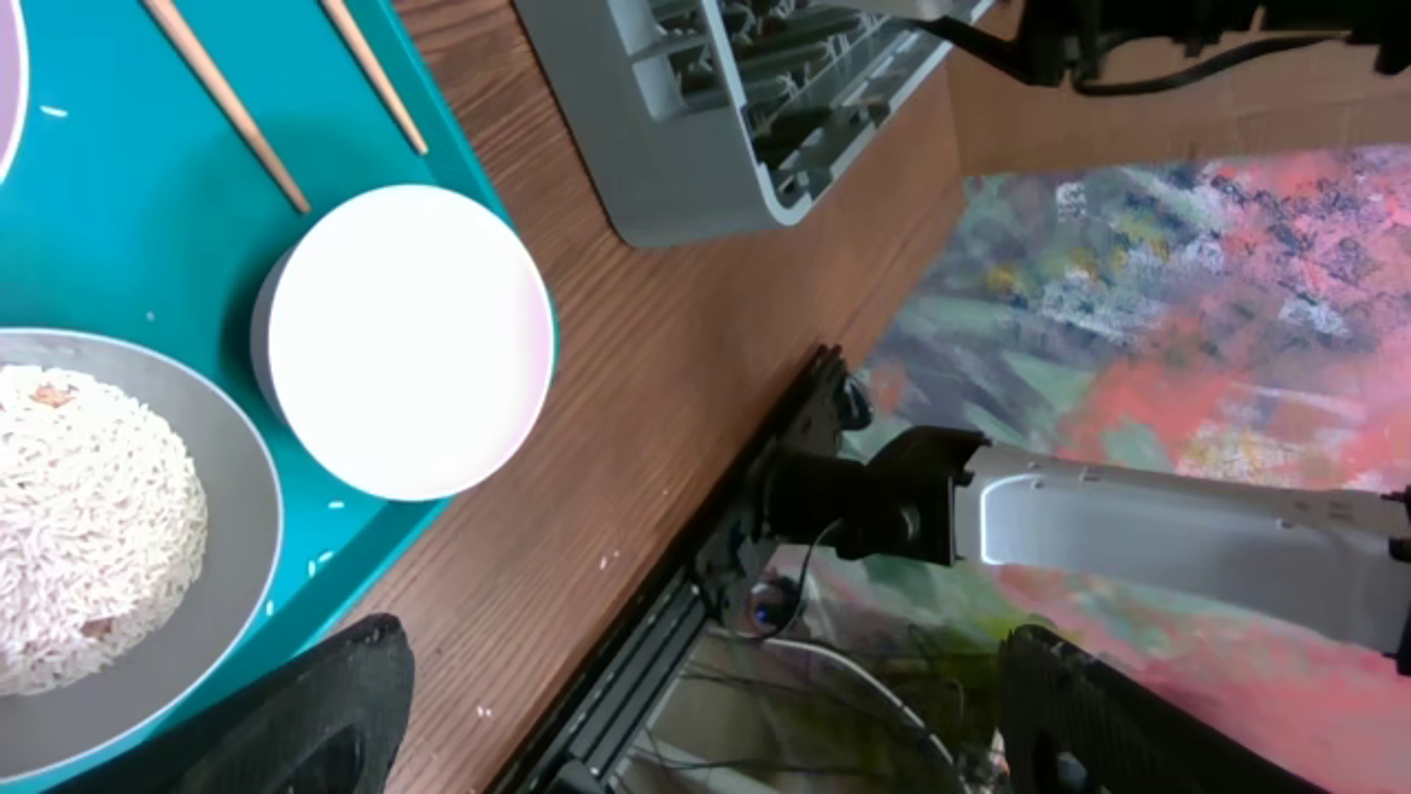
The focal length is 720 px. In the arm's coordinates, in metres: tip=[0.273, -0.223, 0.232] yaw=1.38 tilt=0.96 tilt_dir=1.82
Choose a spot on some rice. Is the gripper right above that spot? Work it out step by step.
Rice: at (100, 486)
Going straight down, the gripper lands at: (160, 454)
Gap right in the picture: about -0.017 m
Gap up in the picture: about -0.007 m
Picture right, in the arm's axes = (cos(yaw), sin(yaw)) = (cos(1.38), sin(1.38)) = (0.190, 0.982)
Picture up, in the arm's axes = (-sin(yaw), cos(yaw)) = (-0.982, 0.190)
Move = gap right * picture right + gap up * picture up = -0.017 * (0.190, 0.982) + (-0.007) * (-0.982, 0.190) = (0.004, -0.018) m
Goal = tip + move = (0.273, -0.223) + (0.004, -0.018) = (0.277, -0.241) m
Length of the move = sqrt(0.004^2 + (-0.018)^2) = 0.018 m
Lined up (within 0.02 m)? 0.018 < 0.02, so yes
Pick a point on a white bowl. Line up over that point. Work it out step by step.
White bowl: at (404, 312)
Going straight down, the gripper lands at: (160, 454)
Gap right in the picture: about 0.088 m
Gap up in the picture: about 0.050 m
Picture right, in the arm's axes = (cos(yaw), sin(yaw)) = (cos(1.38), sin(1.38)) = (0.190, 0.982)
Picture up, in the arm's axes = (-sin(yaw), cos(yaw)) = (-0.982, 0.190)
Move = gap right * picture right + gap up * picture up = 0.088 * (0.190, 0.982) + 0.050 * (-0.982, 0.190) = (-0.032, 0.096) m
Goal = tip + move = (0.273, -0.223) + (-0.032, 0.096) = (0.241, -0.127) m
Length of the move = sqrt((-0.032)^2 + 0.096^2) = 0.101 m
Lined up before moving (within 0.02 m)? 0.101 >= 0.02, so no
